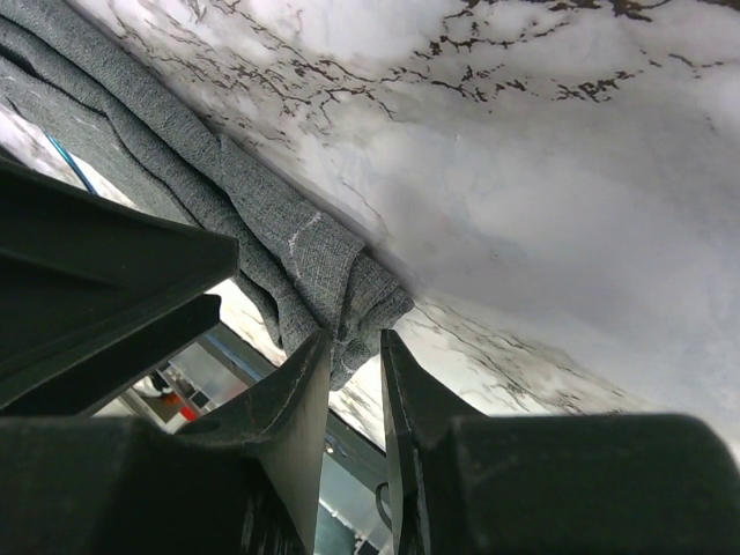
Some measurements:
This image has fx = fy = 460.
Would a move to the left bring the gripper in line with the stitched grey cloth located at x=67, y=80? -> yes
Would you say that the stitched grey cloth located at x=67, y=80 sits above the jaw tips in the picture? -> yes
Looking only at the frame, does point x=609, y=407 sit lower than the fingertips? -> yes
